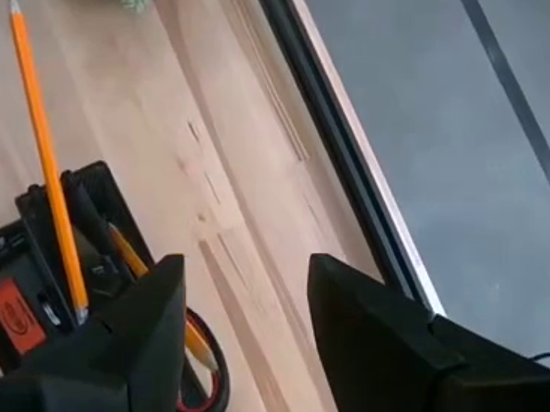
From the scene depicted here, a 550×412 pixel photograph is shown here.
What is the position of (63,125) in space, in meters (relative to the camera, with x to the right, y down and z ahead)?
(-0.160, -0.061, 0.347)

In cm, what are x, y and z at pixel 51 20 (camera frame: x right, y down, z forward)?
(-17.5, -14.6, 35.5)

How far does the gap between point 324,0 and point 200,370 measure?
131.7cm

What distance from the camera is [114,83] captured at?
1.209 feet

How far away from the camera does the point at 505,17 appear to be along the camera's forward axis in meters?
1.71

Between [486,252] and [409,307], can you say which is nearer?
[409,307]

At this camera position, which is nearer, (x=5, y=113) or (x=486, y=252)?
(x=5, y=113)

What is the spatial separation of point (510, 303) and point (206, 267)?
138.2 centimetres

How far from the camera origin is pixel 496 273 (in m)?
1.52

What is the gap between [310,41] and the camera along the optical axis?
430 millimetres

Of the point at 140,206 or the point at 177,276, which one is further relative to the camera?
the point at 140,206

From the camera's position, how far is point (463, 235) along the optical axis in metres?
1.50

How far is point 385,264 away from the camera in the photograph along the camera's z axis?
0.43 m

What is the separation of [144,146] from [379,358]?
0.33 m

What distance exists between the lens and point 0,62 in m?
0.34

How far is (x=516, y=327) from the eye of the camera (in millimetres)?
1523

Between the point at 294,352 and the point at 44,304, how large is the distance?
0.20 meters

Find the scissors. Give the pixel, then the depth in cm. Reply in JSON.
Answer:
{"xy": [219, 385], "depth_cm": 22.3}
